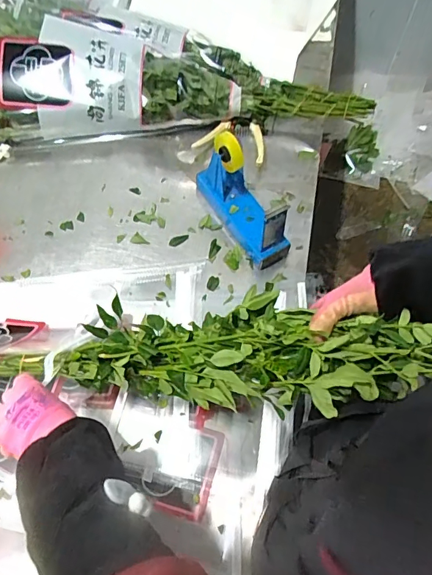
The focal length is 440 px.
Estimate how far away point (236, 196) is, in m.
0.673
